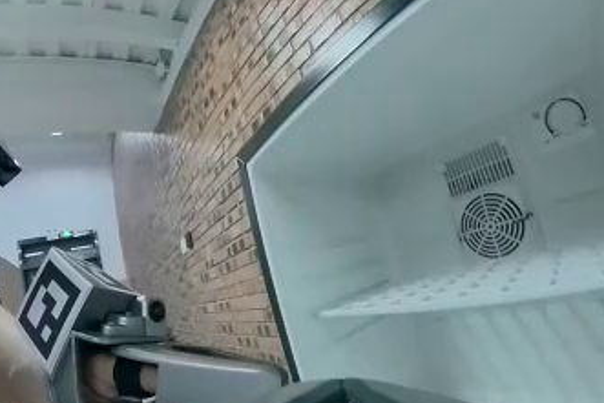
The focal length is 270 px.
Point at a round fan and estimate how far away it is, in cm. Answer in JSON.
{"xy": [491, 223], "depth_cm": 31.8}
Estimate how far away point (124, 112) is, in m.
1.637
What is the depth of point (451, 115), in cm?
28.9
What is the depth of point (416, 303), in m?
0.226
